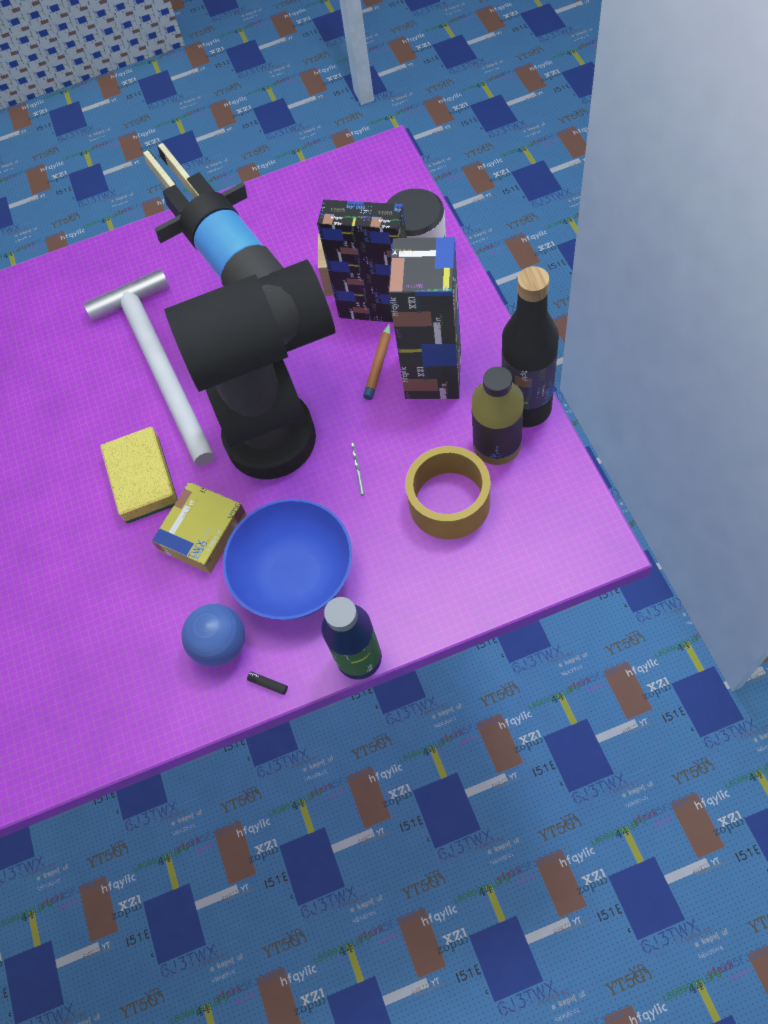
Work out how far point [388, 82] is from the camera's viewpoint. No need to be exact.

roughly 269 cm

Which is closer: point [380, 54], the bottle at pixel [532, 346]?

the bottle at pixel [532, 346]

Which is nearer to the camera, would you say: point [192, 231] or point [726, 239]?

point [192, 231]

